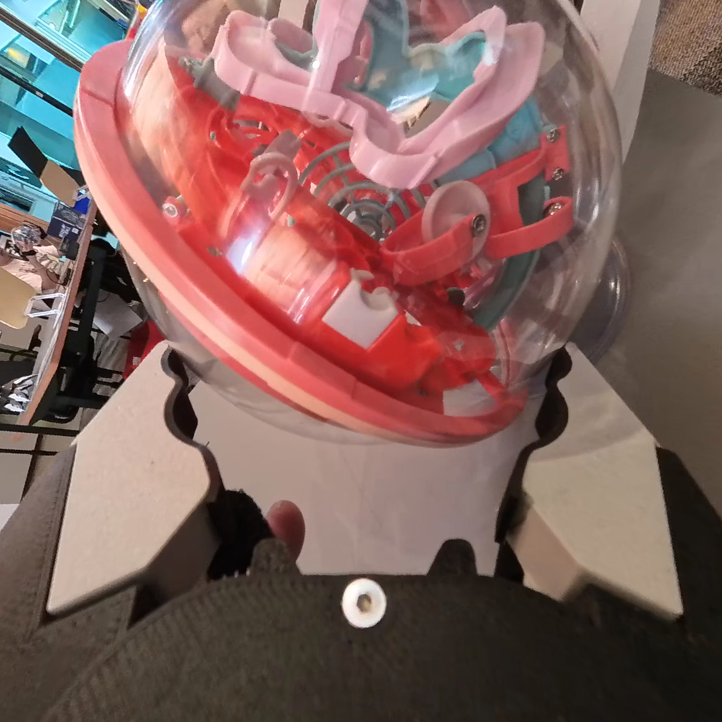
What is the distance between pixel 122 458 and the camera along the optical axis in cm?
7.6

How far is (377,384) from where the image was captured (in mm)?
72

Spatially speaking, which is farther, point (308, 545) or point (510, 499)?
point (308, 545)

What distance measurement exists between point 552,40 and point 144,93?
0.085 metres

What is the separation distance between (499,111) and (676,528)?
0.275 ft

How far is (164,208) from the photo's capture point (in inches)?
2.64

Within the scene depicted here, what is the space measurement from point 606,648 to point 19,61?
805.5 centimetres

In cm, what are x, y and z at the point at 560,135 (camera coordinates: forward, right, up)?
(7.4, 4.3, 4.8)

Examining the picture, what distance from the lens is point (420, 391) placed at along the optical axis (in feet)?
0.246

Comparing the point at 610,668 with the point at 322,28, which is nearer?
the point at 610,668

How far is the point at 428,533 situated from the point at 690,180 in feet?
0.678

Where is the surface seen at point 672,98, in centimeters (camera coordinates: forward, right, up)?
(16.2, 14.7, 12.3)

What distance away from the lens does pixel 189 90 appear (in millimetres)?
68

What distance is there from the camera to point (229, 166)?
0.220 ft

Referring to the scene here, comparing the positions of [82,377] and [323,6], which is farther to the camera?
[82,377]

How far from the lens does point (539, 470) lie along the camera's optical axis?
0.237 ft

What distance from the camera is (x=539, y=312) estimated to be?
0.273ft

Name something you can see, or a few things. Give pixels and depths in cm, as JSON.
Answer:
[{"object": "maze ball", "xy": [356, 195], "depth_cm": 6.7}, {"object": "pink looping track", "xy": [401, 141], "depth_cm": 6.7}]
